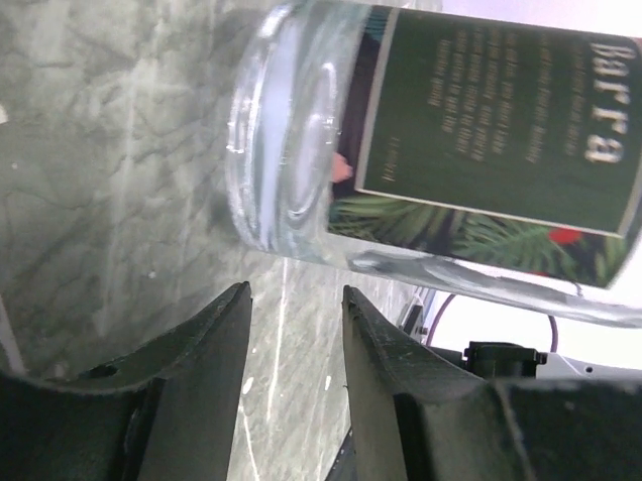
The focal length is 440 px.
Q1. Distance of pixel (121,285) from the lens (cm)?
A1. 12.1

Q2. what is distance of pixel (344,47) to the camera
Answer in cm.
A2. 11.7

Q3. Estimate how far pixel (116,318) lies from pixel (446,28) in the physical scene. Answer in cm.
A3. 12.2

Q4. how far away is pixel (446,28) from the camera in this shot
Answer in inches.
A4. 4.7

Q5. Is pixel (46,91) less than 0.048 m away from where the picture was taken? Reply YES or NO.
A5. NO

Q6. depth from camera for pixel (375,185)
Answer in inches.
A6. 4.7

